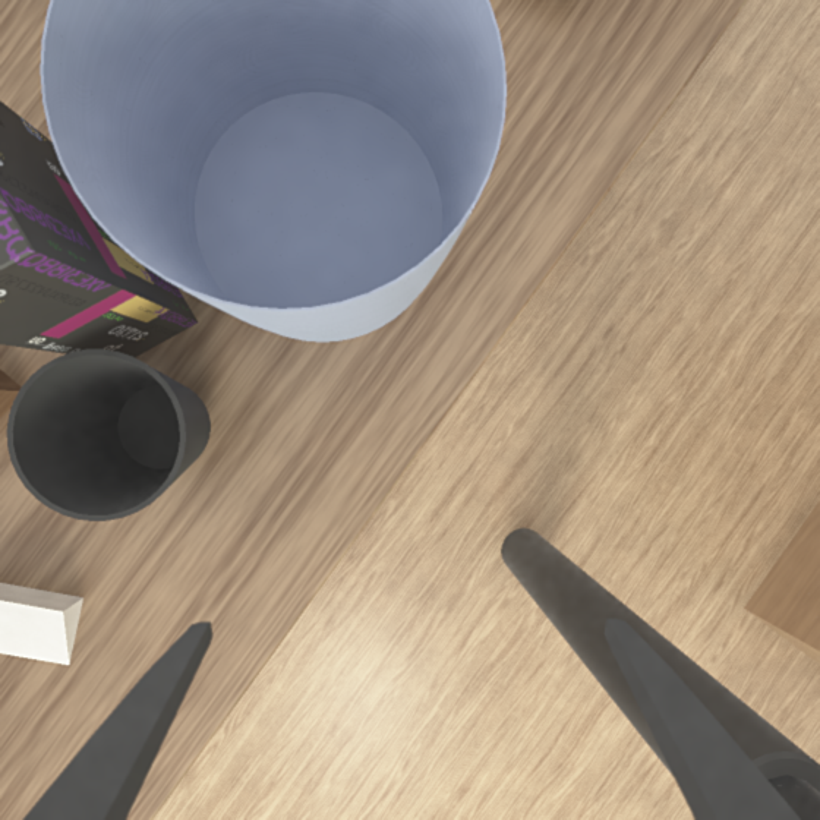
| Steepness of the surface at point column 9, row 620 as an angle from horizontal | 26° |
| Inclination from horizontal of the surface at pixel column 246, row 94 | 86° |
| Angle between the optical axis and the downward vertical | 4° |
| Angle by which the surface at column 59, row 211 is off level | 90° |
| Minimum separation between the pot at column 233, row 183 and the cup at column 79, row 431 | 4.5 cm |
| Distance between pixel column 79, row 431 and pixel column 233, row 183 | 18.9 cm |
